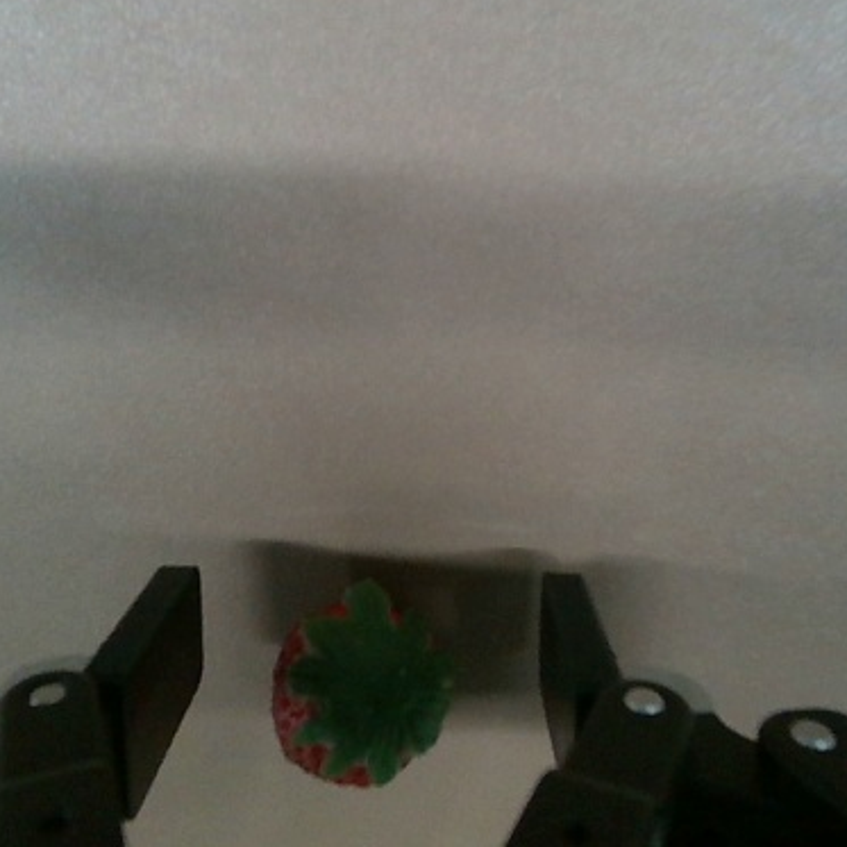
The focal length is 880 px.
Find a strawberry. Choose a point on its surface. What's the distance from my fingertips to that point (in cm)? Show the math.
Where the fingertips would meet: at (369, 644), depth ~ 16.4 cm
Strawberry: at (359, 677), depth ~ 14.1 cm
Ahead = object depth - fingertip depth = 14.1 - 16.4 = -2.3 cm
Right of the fingertips ~ 0.0 cm
Down from the fingertips ~ -0.3 cm
Total distance = sqrt(ahead**2 + right**2 + down**2) = sqrt((-2.3)**2 + 0.0**2 + (-0.3)**2) = 2.3 cm
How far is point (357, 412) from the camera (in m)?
0.155
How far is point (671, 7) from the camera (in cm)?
13.7
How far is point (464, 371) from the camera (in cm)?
15.1
